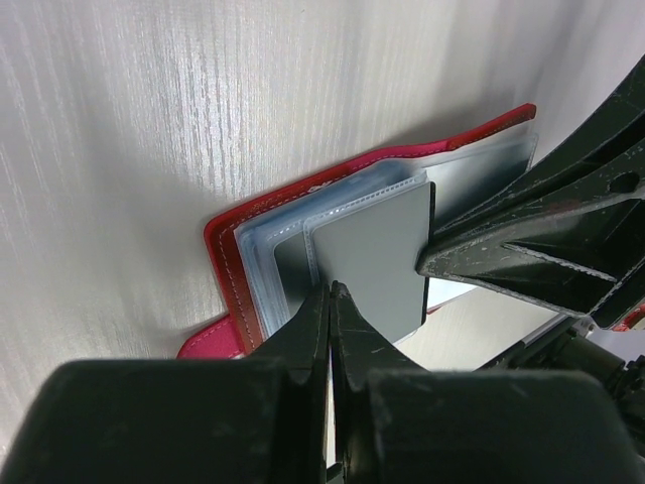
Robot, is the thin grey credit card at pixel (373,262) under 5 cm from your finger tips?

yes

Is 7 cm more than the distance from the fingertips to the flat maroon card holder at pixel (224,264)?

yes

